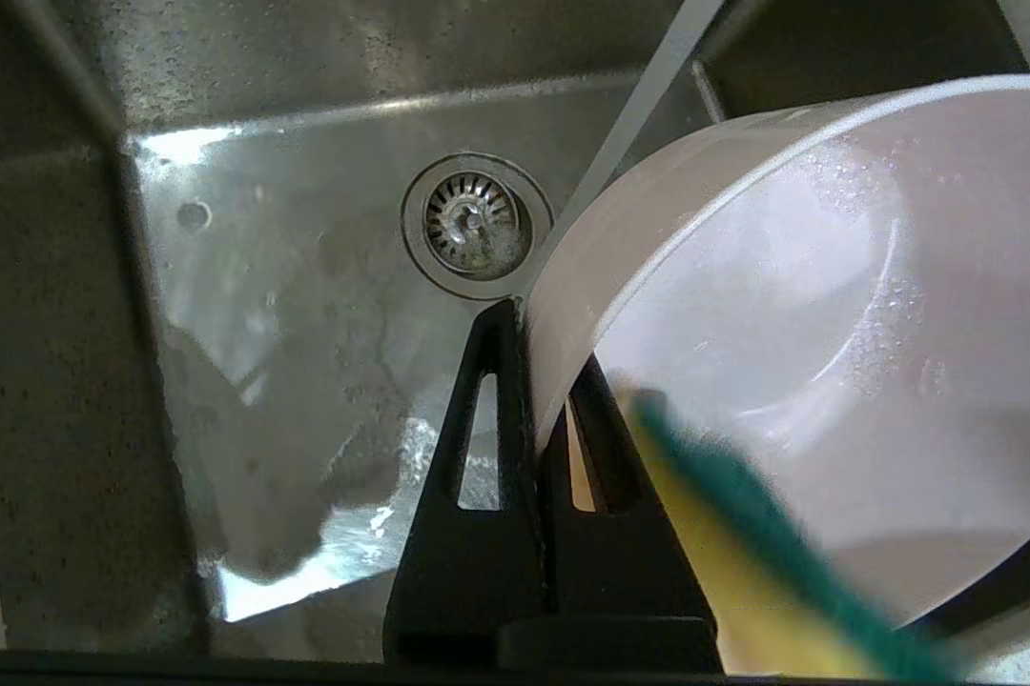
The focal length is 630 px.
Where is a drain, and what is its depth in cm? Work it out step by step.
Position in the image: (476, 211)
Edges: (406, 197), (531, 248)
Apparent size = √((531 - 406)² + (248 - 197)²) = 135 px
Actual size ≈ 9.9 cm
Depth = focal length × actual size / apparent size = 630 × 9.9 / 135 = 46.2 cm
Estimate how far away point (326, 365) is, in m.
0.42
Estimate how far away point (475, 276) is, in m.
0.45
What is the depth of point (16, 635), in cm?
18.8
